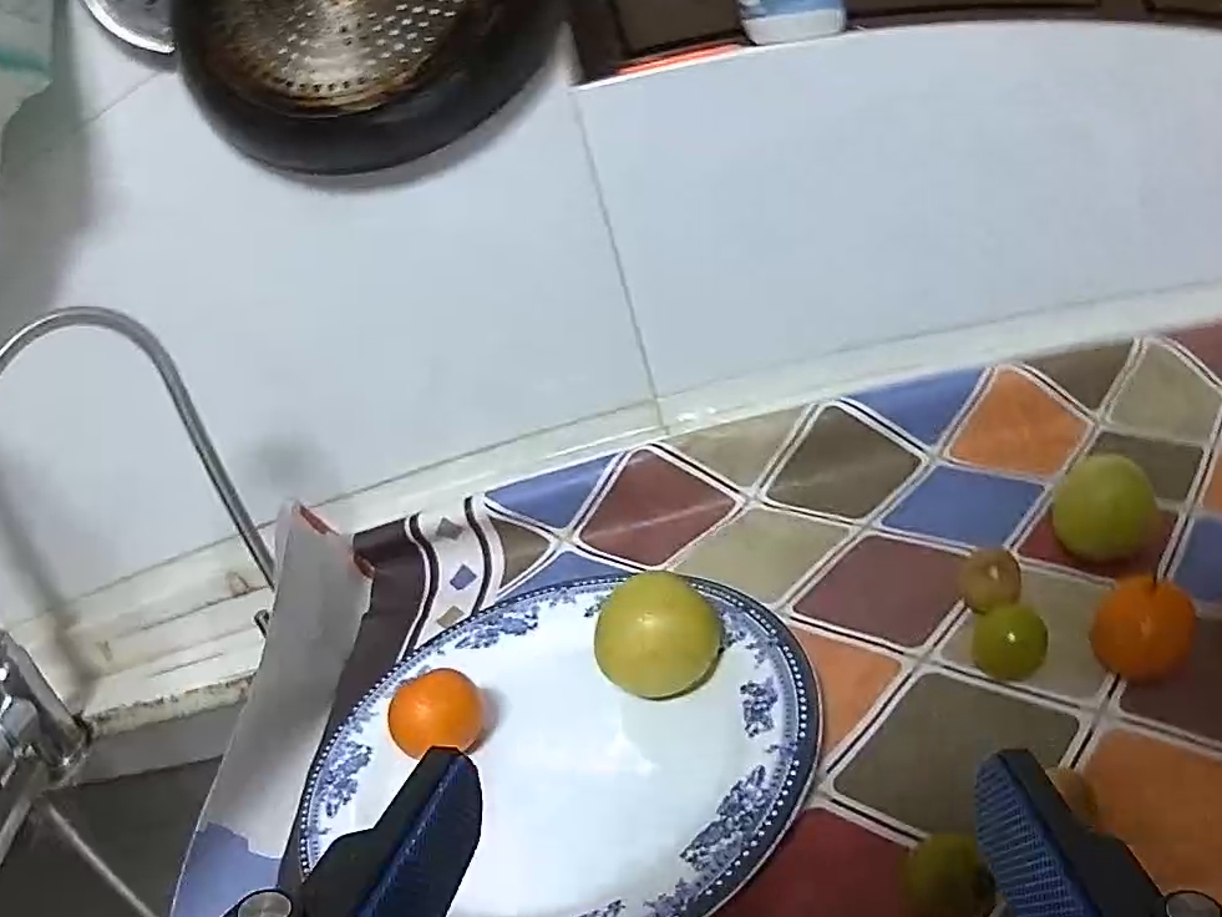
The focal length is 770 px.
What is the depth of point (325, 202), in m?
0.349
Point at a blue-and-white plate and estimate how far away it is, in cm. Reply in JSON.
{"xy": [628, 819], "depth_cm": 26.2}
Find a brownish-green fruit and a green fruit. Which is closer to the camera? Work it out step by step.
Brownish-green fruit: at (947, 881), depth ≈ 19.3 cm
Green fruit: at (657, 639), depth ≈ 29.3 cm
Compare the depths: 19.3 < 29.3
Closer to the camera: brownish-green fruit
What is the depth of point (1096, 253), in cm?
42.7
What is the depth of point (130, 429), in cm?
38.8
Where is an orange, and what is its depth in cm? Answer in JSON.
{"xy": [435, 712], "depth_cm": 29.1}
